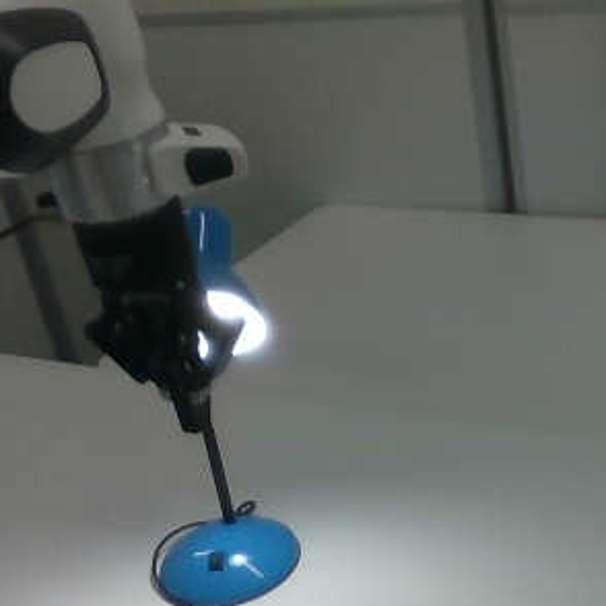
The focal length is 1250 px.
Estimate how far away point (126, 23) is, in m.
0.791
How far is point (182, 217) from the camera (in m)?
0.869
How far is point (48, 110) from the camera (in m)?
0.728
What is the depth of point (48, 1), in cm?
74.1
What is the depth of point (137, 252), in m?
0.846
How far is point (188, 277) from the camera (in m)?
0.876
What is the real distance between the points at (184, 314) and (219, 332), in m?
0.029
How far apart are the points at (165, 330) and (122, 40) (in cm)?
19.9
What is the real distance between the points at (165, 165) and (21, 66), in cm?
13.2
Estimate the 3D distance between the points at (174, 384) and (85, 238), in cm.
13.2
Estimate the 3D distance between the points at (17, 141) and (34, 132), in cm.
1.1
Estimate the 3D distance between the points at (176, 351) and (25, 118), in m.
0.221
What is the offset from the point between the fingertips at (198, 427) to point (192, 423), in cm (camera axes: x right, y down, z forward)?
-0.1, -0.2, -1.5
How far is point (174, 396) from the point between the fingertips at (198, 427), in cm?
3.5
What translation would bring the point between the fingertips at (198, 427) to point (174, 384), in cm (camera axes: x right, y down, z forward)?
-1.2, -3.1, -2.8
